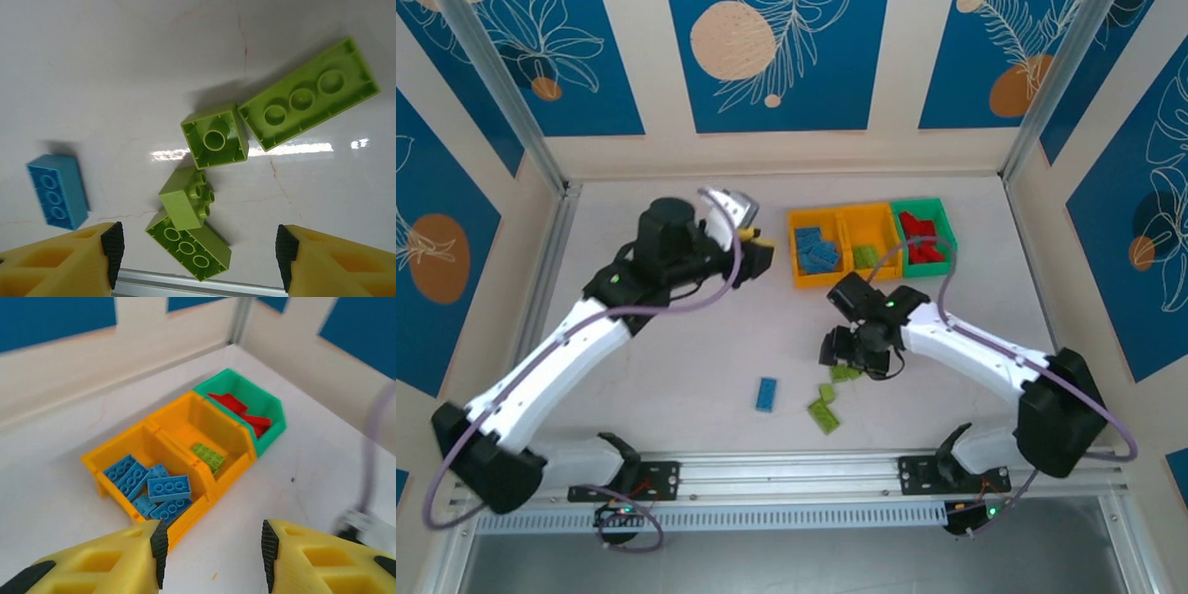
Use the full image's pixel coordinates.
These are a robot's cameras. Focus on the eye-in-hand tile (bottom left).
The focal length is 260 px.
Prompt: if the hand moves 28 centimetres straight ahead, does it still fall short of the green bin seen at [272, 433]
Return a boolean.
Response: True

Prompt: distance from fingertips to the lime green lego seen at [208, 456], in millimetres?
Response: 395

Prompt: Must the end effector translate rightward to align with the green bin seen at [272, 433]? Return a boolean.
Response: True

